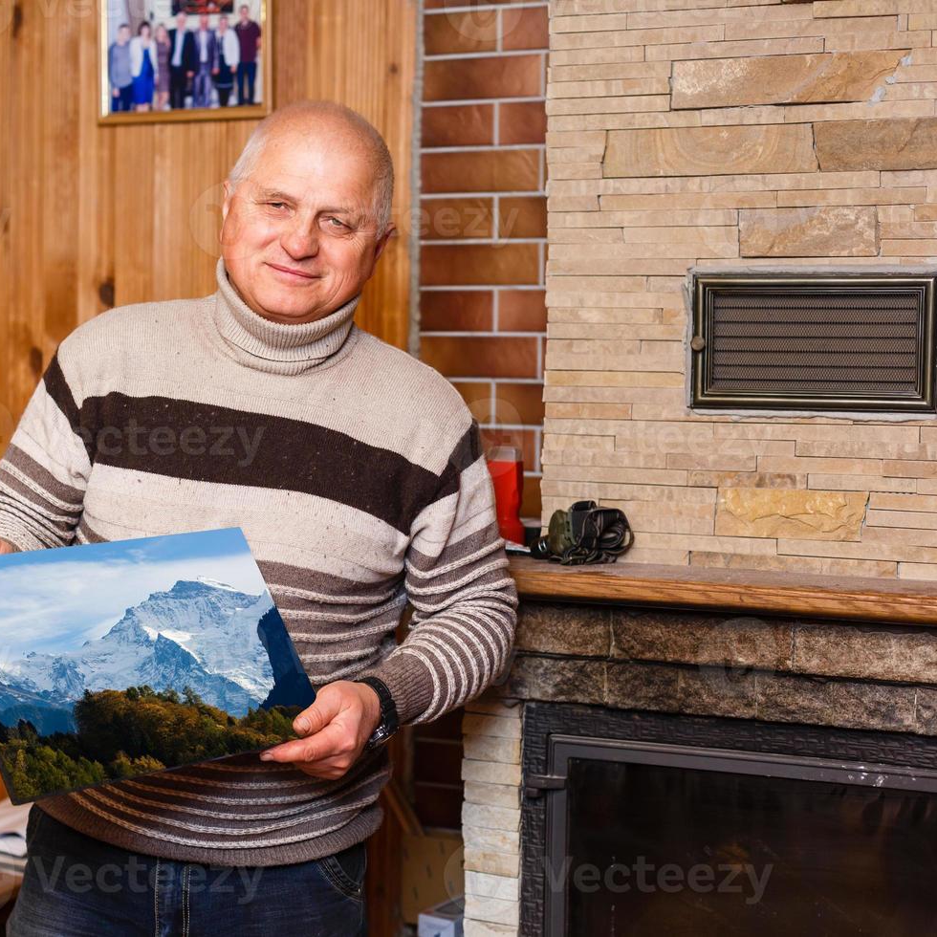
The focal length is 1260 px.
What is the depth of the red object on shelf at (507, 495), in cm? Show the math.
Edge pixels: (502, 445), (512, 544)
Physical size ≈ 16.2 cm
Size in pixels = √((512 − 502)² + (544 − 445)²) = 100 px
Distance = focal length × physical size ÷ size in pixels = 1260 × 16.2 ÷ 100 = 204.1 cm
